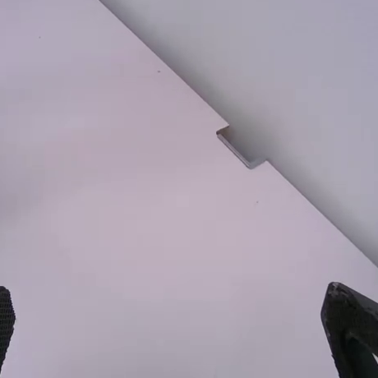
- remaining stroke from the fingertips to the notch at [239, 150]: 0.323 meters
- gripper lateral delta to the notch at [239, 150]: 0.094 meters right
